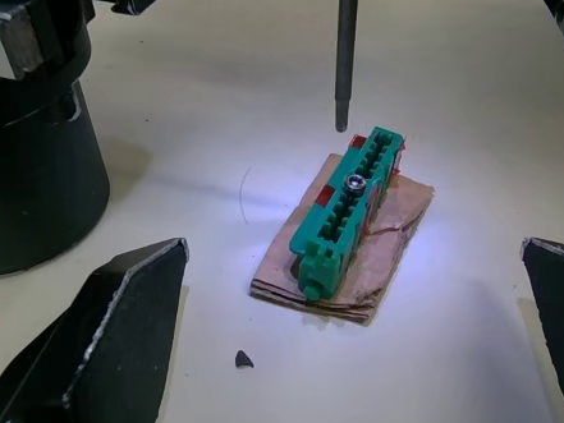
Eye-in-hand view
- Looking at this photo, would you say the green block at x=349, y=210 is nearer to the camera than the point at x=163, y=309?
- no
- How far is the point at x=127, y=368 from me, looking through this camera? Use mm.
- roughly 71 millimetres
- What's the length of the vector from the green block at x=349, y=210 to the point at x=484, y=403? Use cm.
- roughly 5 centimetres
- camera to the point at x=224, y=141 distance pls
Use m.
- roughly 0.15 metres
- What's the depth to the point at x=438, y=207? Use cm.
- roughly 13 centimetres
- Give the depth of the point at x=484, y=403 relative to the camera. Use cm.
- roughly 9 centimetres
